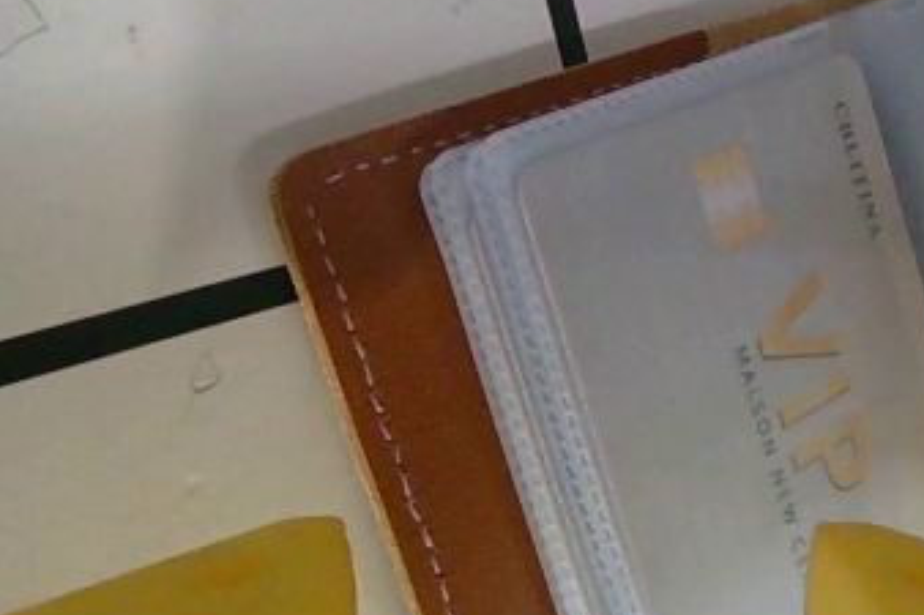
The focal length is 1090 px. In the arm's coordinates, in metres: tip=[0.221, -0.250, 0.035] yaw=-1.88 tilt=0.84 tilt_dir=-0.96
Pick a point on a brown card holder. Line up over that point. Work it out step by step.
Brown card holder: pixel (367, 269)
Where the gripper would land: (463, 543)
Gap right in the image ≈ -0.012 m
Gap up in the image ≈ 0.028 m
Image right, in the arm's axes = (cos(yaw), sin(yaw)) = (cos(-1.88), sin(-1.88)) = (-0.304, -0.953)
Image up, in the arm's axes = (-sin(yaw), cos(yaw)) = (0.953, -0.304)
Move = gap right × image right + gap up × image up = -0.012 × (-0.304, -0.953) + 0.028 × (0.953, -0.304) = (0.030, 0.003) m
Target = tip + move = (0.221, -0.250) + (0.030, 0.003) = (0.251, -0.247) m
Distance to move = √(0.030² + 0.003²) = 0.030 m
Already lined up (within 0.02 m)? 0.030 ≥ 0.02, so no
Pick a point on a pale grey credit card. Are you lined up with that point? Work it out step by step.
Pale grey credit card: pixel (714, 337)
Where the gripper would land: (463, 543)
Gap right in the image ≈ 0.026 m
Gap up in the image ≈ 0.021 m
Image right, in the arm's axes = (cos(yaw), sin(yaw)) = (cos(-1.88), sin(-1.88)) = (-0.304, -0.953)
Image up, in the arm's axes = (-sin(yaw), cos(yaw)) = (0.953, -0.304)
Move = gap right × image right + gap up × image up = 0.026 × (-0.304, -0.953) + 0.021 × (0.953, -0.304) = (0.012, -0.031) m
Target = tip + move = (0.221, -0.250) + (0.012, -0.031) = (0.233, -0.281) m
Distance to move = √(0.012² + (-0.031)²) = 0.033 m
Lined up (within 0.02 m)? 0.033 ≥ 0.02, so no
